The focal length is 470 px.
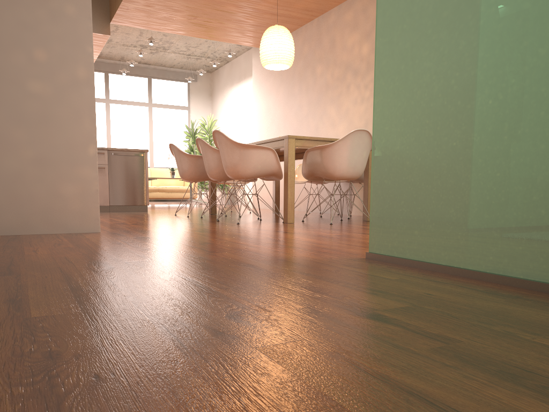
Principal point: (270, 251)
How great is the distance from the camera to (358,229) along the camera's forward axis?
12.2 ft

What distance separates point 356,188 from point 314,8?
8.39ft

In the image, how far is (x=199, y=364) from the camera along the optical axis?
2.56ft

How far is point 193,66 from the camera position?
11.8 metres

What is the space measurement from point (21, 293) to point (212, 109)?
467 inches

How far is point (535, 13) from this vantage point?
4.47 feet

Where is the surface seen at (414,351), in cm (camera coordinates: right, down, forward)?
(26, 18, 85)

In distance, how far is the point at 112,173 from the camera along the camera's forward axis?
6.66m

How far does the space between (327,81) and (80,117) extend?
433 cm

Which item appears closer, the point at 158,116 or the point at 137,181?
the point at 137,181

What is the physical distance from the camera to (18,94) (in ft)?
9.89

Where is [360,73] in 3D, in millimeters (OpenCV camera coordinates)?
(1139, -2277, 6048)

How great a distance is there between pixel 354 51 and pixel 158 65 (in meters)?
7.07

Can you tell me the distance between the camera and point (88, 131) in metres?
3.23

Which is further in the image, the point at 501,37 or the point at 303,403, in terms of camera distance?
the point at 501,37

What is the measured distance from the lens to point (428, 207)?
176cm

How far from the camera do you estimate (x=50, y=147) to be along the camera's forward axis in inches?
123

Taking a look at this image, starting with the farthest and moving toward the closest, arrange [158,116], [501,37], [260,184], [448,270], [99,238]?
[158,116], [260,184], [99,238], [448,270], [501,37]

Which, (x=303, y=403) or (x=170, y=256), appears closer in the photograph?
(x=303, y=403)

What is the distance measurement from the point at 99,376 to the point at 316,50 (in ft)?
22.9

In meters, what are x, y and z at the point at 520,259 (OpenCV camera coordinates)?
(0.76, 0.02, 1.44)

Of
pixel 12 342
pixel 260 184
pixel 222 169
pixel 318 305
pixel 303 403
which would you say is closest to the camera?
pixel 303 403

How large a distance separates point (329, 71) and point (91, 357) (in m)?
6.50
